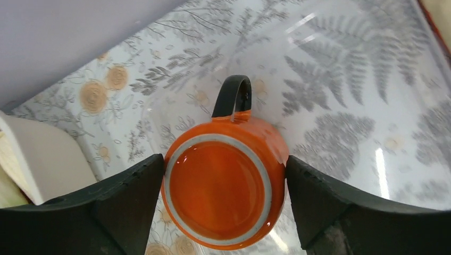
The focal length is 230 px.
Question: Measure how far the orange mug at column 223, row 188 is from the gripper's fingertips. Use a full sentence.
Answer: The orange mug at column 223, row 188 lies roughly 1 inch from the fingertips.

